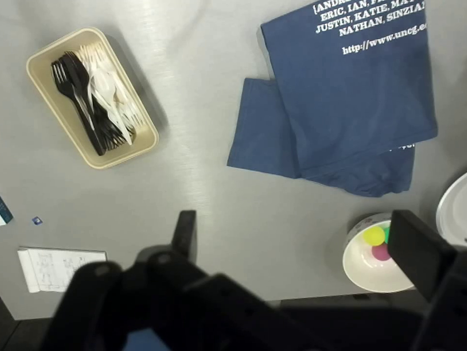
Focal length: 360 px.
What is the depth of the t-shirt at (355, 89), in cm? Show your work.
Real size ≈ 28.5 cm
Edge pixels: (270, 72), (434, 106)
Apparent size = √((434 - 270)² + (106 - 72)²) = 167 px
Depth = focal length · real size / apparent size = 360 · 28.5 / 167 = 61.4 cm
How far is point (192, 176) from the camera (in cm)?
71.3
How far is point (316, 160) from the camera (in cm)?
65.2
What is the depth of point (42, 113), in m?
0.673
